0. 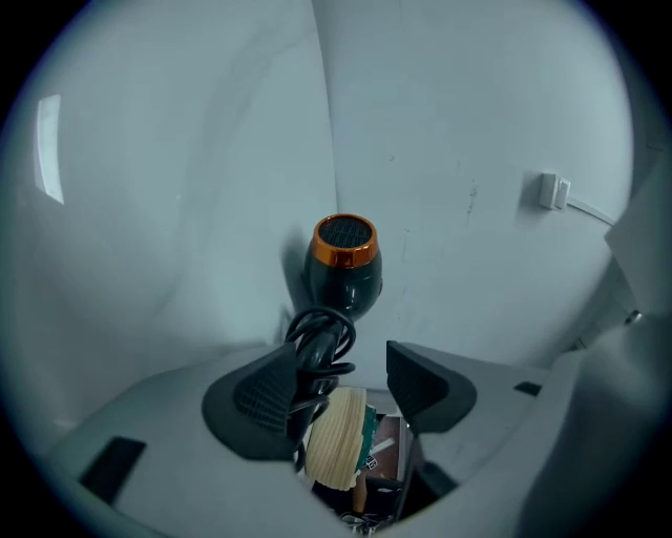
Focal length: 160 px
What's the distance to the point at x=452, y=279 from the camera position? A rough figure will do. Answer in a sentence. From the lens, the point at x=452, y=279 is about 38 centimeters away.
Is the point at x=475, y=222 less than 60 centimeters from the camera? yep
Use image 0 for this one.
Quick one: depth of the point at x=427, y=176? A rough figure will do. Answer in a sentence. The point at x=427, y=176 appears at a camera distance of 28 centimeters.
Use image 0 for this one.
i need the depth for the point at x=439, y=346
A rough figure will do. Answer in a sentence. Relative to the camera, the point at x=439, y=346 sits at a depth of 53 centimeters.
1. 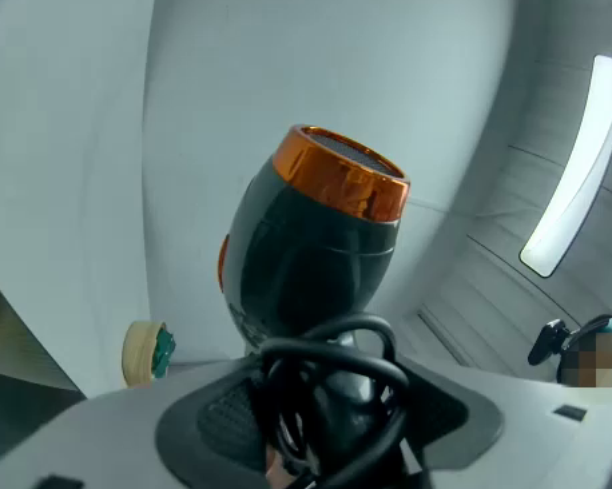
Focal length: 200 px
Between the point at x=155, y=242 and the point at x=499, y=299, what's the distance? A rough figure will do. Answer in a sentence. Measured in 3D, the distance from the point at x=155, y=242 to the point at x=499, y=299 is 189 centimeters.
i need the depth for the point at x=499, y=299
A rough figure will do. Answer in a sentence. The point at x=499, y=299 has a depth from the camera of 97 centimeters.
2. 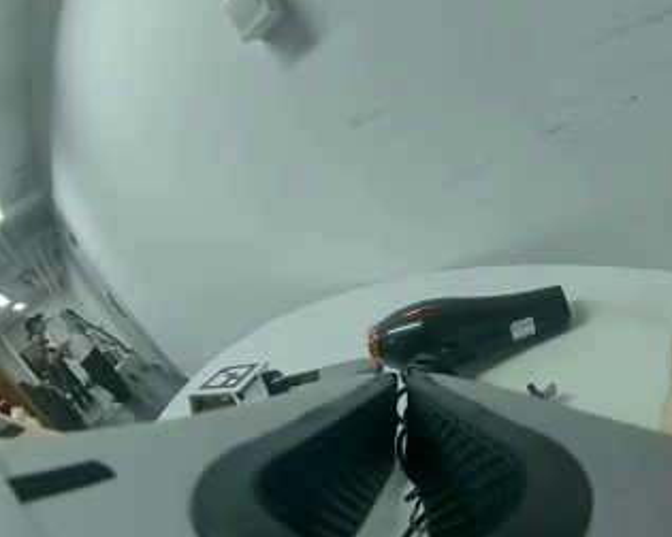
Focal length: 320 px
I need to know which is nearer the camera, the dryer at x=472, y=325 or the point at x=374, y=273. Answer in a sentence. In the depth comparison of the dryer at x=472, y=325 and the point at x=374, y=273, the closer one is the dryer at x=472, y=325.
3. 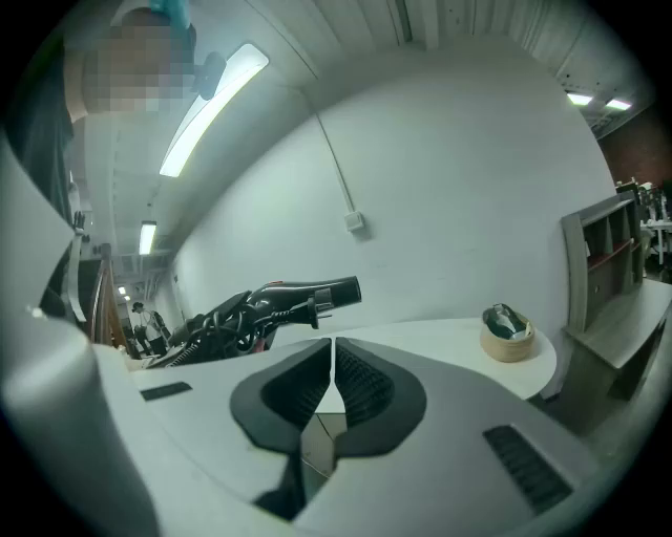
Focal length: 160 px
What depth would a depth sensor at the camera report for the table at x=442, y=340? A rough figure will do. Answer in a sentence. Seen from the camera, the table at x=442, y=340 lies at a depth of 51 centimeters.
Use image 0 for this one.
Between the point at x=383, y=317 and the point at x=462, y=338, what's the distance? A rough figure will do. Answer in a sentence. The estimated distance from the point at x=462, y=338 to the point at x=383, y=317 is 35 centimeters.
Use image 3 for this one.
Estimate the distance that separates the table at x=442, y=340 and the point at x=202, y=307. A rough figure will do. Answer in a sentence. The segment joining the table at x=442, y=340 and the point at x=202, y=307 has a length of 279 centimeters.
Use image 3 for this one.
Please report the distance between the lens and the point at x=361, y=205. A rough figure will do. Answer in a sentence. The distance between the camera and the point at x=361, y=205 comes out to 81 centimeters.
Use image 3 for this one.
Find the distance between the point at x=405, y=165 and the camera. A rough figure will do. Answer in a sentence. Seen from the camera, the point at x=405, y=165 lies at a depth of 69 centimeters.
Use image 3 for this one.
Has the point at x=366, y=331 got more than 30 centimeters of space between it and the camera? yep
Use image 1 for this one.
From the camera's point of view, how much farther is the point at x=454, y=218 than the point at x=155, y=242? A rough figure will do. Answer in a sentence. The depth gap between the point at x=155, y=242 and the farther point at x=454, y=218 is 42 centimeters.
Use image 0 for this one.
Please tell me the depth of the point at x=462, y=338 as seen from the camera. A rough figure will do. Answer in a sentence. From where the picture was taken, the point at x=462, y=338 is about 49 centimeters away.
